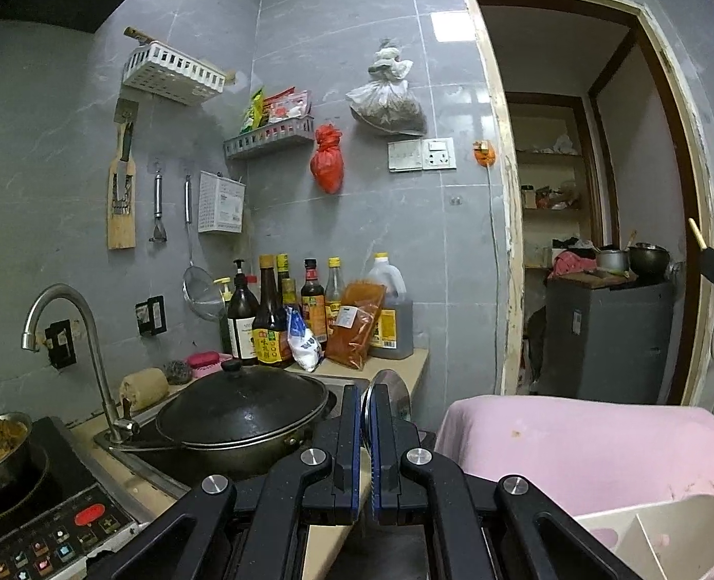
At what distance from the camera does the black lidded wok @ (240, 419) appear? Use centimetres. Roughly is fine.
Roughly 39 centimetres from the viewpoint.
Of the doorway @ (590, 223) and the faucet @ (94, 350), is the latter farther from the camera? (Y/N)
N.
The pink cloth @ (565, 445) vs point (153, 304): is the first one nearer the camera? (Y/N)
Y.
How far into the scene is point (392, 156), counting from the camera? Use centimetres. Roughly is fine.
Close to 77 centimetres.
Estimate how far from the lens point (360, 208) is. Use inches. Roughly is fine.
Its depth is about 32 inches.
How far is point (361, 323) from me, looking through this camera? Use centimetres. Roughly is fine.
Somewhere near 71 centimetres.
